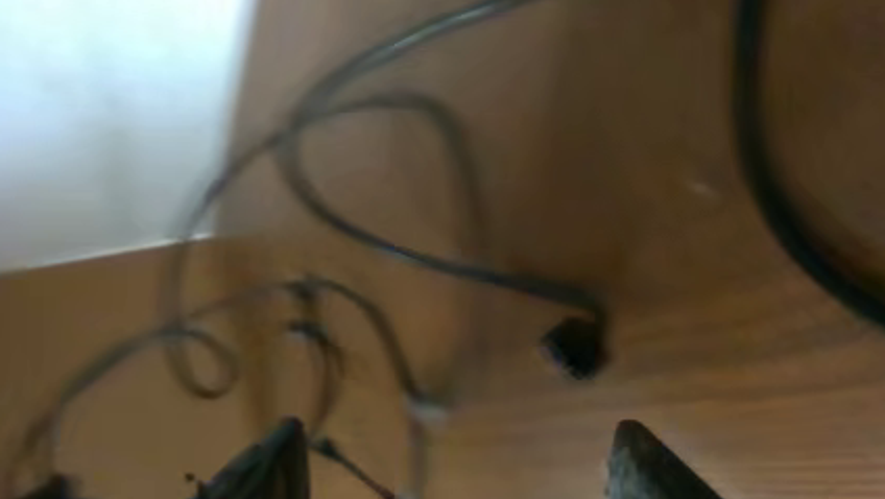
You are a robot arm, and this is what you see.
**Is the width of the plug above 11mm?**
Yep.

